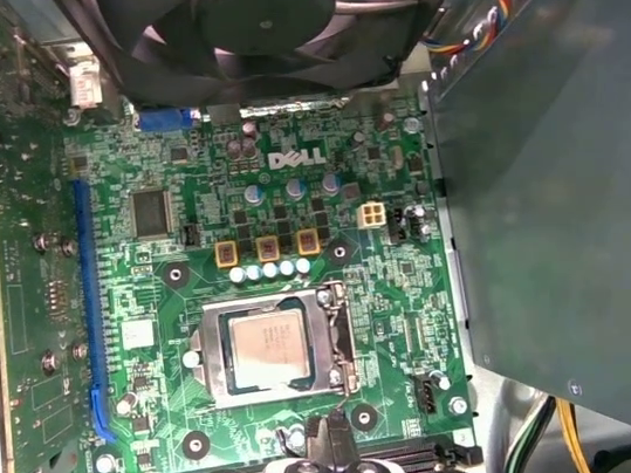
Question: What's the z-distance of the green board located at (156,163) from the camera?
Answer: 21.0 centimeters.

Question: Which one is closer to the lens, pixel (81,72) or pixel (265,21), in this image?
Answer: Pixel (265,21).

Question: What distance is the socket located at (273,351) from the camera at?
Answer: 20.0 centimeters.

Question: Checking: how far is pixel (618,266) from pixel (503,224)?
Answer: 5.9 centimeters.

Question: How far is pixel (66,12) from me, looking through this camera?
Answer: 10.1 centimeters.

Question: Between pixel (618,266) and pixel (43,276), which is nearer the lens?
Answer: Pixel (618,266).

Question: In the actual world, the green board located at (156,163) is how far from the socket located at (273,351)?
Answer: 10.0 centimeters.

